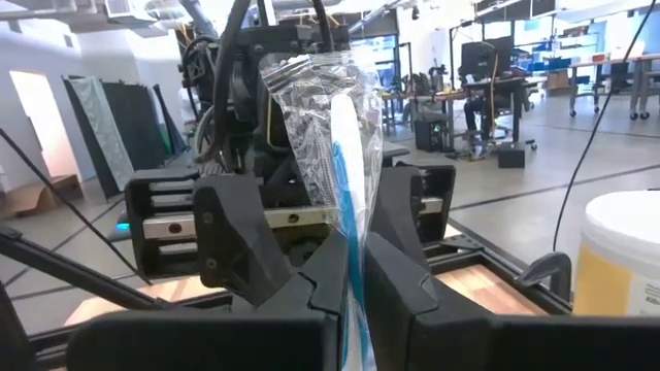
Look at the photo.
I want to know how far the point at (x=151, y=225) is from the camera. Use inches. ~6.5 inches
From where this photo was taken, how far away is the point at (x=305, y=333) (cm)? ~3.4 centimeters
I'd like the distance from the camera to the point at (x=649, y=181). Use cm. ~285.6 centimeters
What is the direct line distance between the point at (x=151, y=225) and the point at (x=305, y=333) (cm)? ~15.8 centimeters
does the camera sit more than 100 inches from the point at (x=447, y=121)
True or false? True
